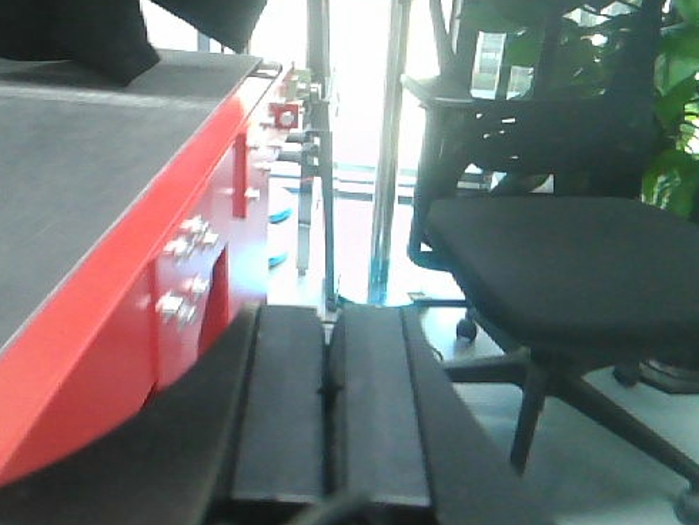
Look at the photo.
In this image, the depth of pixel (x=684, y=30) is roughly 1.39 metres.
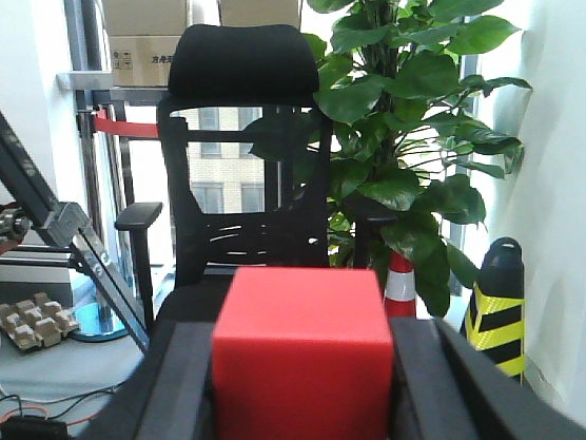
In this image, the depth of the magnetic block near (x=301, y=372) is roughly 0.09 metres.
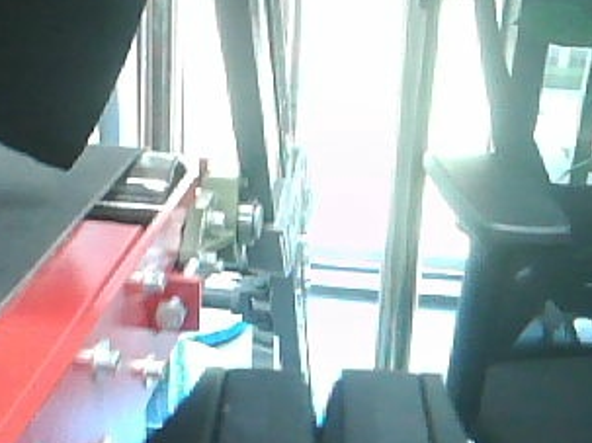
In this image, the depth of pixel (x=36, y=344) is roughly 0.40 metres.
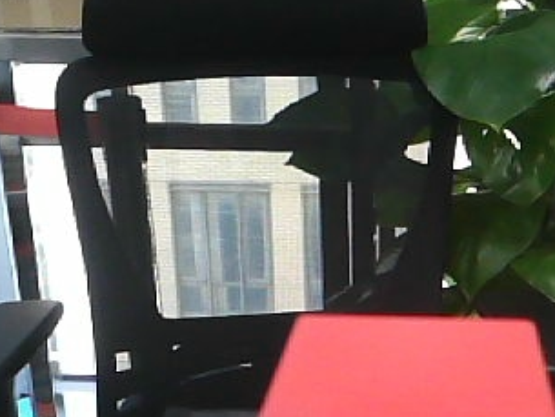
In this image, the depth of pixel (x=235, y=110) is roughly 1.13 metres.
